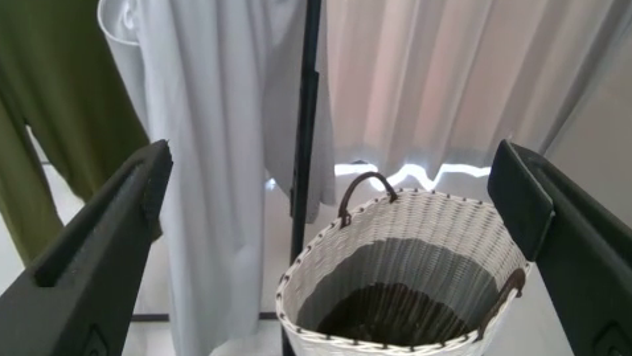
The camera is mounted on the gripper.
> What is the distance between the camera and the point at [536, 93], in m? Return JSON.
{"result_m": 1.622}
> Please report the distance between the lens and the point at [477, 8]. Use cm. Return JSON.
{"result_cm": 133.6}
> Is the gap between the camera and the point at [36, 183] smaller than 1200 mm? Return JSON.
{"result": true}
